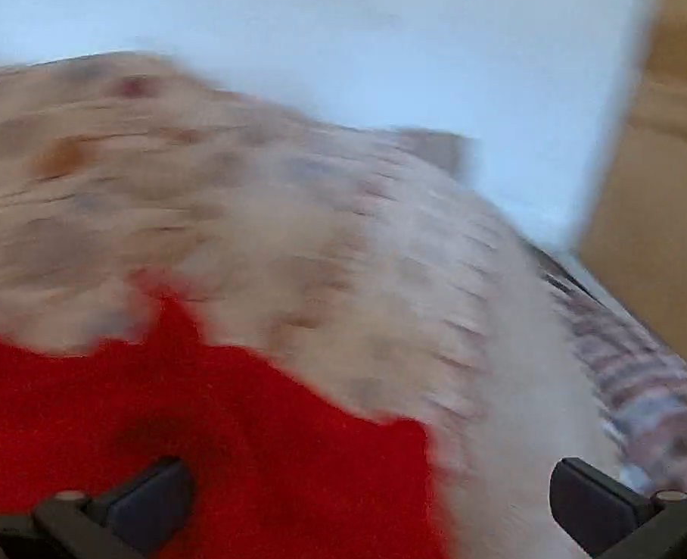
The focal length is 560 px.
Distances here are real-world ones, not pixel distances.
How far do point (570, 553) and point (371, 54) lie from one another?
1.255 m

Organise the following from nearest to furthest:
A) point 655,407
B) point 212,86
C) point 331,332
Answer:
1. point 331,332
2. point 655,407
3. point 212,86

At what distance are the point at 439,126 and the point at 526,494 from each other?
1.188 metres

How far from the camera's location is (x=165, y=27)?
1.286 m

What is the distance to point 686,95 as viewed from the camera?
3.087 feet

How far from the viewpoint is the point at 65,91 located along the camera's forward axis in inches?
20.01

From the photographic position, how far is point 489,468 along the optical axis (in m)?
0.260

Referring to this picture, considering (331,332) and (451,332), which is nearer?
(331,332)

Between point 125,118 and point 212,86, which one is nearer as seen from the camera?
point 125,118

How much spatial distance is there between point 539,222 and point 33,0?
1.521 m

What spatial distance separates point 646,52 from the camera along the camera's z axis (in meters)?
1.147

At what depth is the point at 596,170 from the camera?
4.306ft

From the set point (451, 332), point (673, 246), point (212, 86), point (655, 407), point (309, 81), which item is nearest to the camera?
point (451, 332)

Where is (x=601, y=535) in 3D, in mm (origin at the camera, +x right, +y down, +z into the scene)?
(51, 50, 94)

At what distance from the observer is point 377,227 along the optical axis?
0.475 metres

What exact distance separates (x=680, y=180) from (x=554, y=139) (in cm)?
44.2

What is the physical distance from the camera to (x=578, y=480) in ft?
0.350

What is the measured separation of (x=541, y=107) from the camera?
129.2 centimetres

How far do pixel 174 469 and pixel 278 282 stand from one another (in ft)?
0.903

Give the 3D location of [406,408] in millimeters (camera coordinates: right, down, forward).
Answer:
(33, 67, 287)

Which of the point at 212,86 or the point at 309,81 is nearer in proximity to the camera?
the point at 212,86

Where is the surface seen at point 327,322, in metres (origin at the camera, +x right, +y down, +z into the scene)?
(-0.010, 0.027, 0.355)

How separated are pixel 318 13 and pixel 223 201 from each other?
99.3 centimetres
